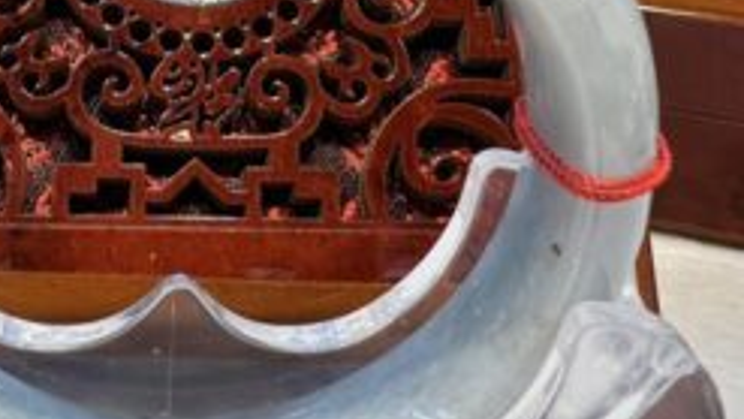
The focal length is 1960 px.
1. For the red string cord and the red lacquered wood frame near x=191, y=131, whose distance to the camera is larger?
red lacquered wood frame
